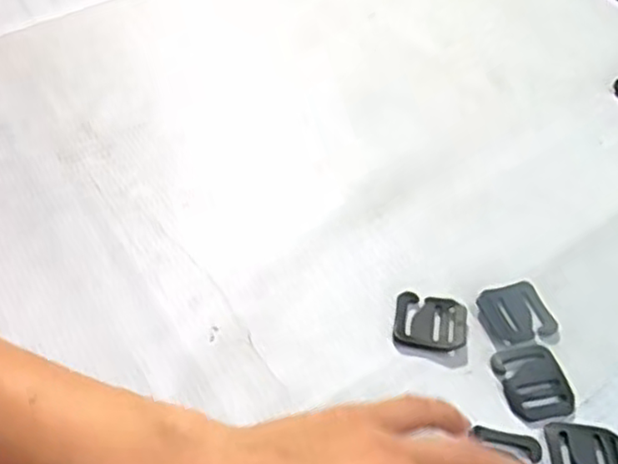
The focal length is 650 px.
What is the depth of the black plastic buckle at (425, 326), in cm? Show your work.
Endpoints: (393, 323), (467, 323)
Real span ≈ 3.8 cm
Span in pixels = 467 − 393 = 74 px
Depth = focal length × real span / span in pixels = 650 × 3.8 / 74 = 33.4 cm
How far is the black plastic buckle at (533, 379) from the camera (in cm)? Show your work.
Endpoints: (517, 346), (551, 420)
Real span ≈ 3.9 cm
Span in pixels = √((551 − 517)² + (420 − 346)²) = 81 px
Depth = focal length × real span / span in pixels = 650 × 3.9 / 81 = 31.3 cm
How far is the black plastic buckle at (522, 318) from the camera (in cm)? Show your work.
Endpoints: (481, 324), (547, 308)
Real span ≈ 3.5 cm
Span in pixels = √((547 − 481)² + (324 − 308)²) = 68 px
Depth = focal length × real span / span in pixels = 650 × 3.5 / 68 = 33.5 cm
